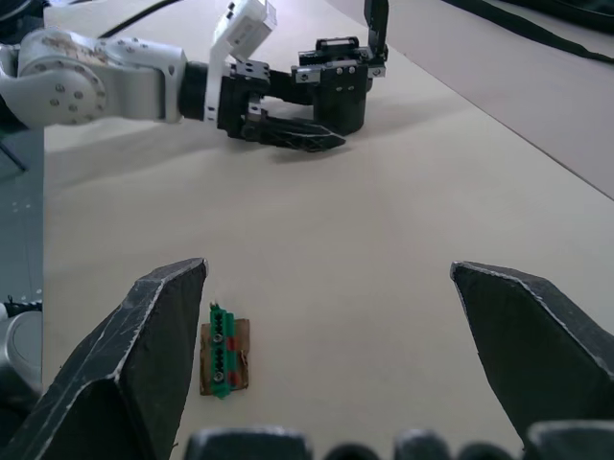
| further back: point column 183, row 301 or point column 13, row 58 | point column 13, row 58 |
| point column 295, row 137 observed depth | 31.5 centimeters |
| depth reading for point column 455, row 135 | 33.5 centimeters |
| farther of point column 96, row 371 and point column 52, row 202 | point column 52, row 202 |
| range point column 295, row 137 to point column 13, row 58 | 21.5 centimeters |
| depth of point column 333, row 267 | 24.5 centimeters |
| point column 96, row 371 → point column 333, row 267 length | 19.3 centimeters |
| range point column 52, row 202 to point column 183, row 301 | 27.9 centimeters |
